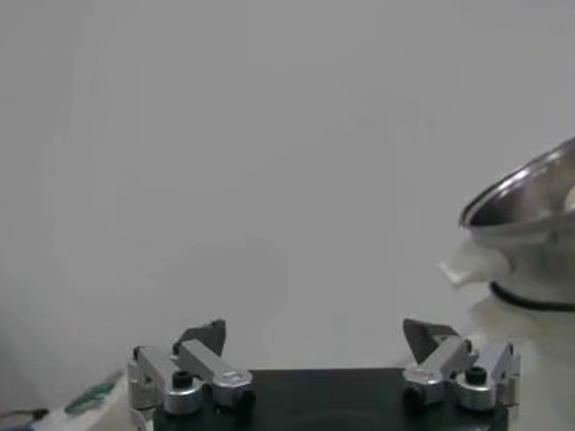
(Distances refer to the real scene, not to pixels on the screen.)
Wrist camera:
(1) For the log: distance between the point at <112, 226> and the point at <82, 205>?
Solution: 61 millimetres.
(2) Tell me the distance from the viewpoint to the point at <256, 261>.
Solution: 712 millimetres.
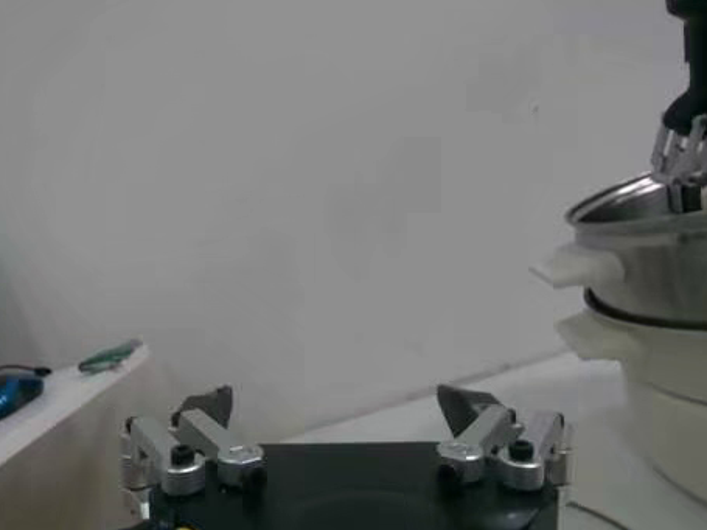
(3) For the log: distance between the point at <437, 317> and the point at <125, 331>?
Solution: 462 millimetres.
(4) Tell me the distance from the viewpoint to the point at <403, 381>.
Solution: 738 millimetres.
